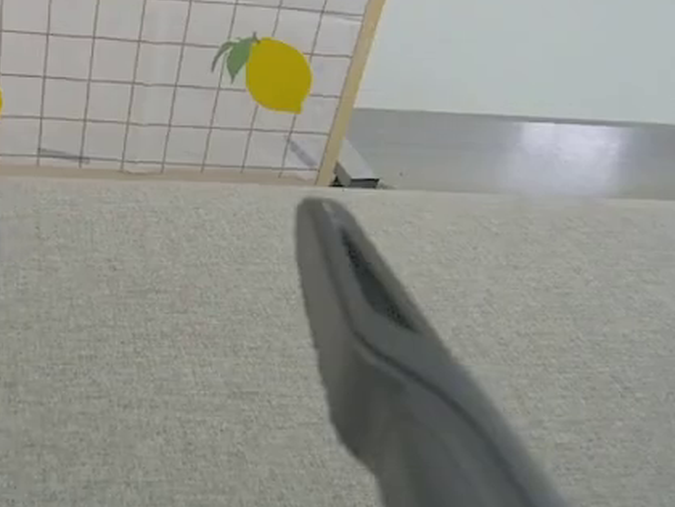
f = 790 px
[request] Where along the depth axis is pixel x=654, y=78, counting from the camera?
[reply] Approx. 132.8 cm
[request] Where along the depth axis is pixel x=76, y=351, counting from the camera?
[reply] Approx. 25.5 cm
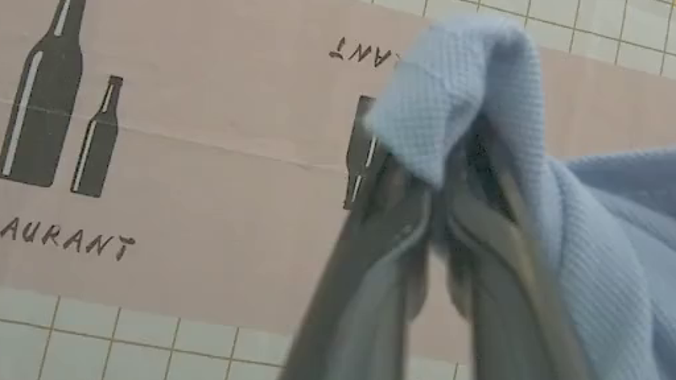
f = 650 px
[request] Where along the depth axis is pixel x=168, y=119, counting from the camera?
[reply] Approx. 53.8 cm
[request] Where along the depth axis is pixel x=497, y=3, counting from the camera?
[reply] Approx. 54.9 cm
